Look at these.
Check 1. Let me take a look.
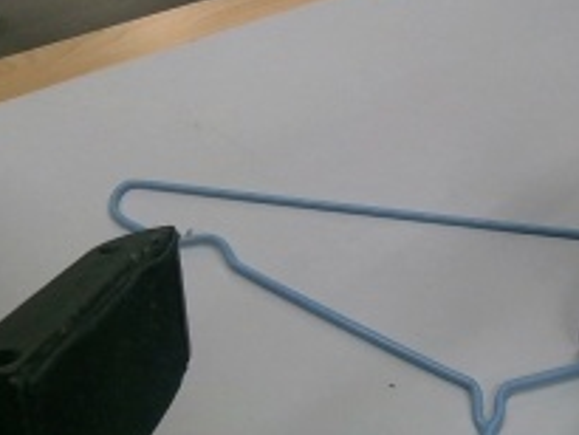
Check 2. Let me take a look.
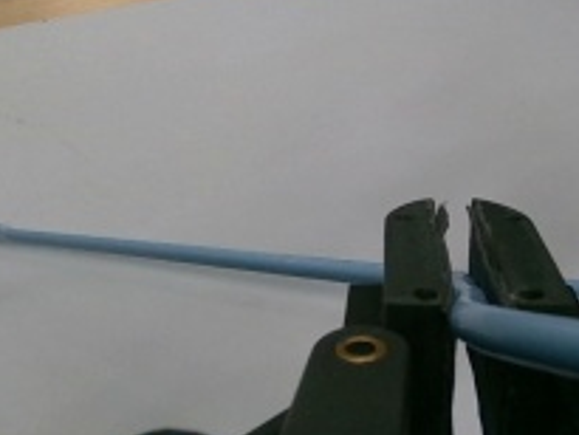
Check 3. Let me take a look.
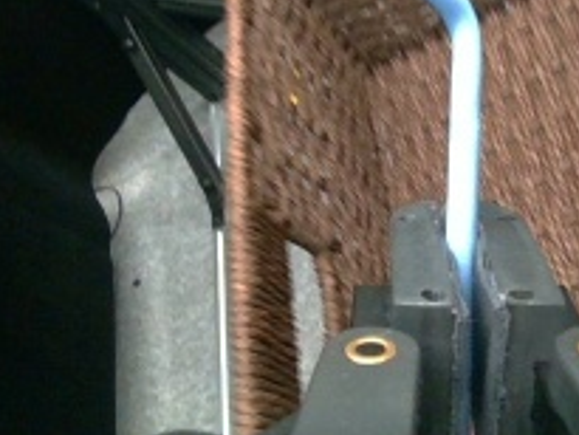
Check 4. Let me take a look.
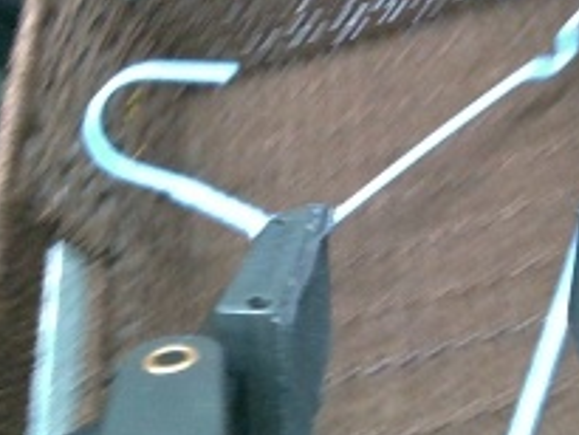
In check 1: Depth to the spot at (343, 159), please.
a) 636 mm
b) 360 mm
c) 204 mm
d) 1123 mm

b)

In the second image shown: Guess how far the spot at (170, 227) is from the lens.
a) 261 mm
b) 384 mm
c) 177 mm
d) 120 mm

a)

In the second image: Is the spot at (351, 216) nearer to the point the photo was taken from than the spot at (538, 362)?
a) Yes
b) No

b)

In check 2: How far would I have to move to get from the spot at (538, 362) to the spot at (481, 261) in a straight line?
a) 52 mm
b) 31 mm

b)

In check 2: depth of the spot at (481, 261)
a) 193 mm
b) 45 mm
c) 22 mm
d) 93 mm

d)

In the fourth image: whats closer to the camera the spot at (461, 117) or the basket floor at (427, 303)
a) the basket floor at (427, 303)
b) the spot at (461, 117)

a)

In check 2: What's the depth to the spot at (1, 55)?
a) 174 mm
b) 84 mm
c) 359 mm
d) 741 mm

c)

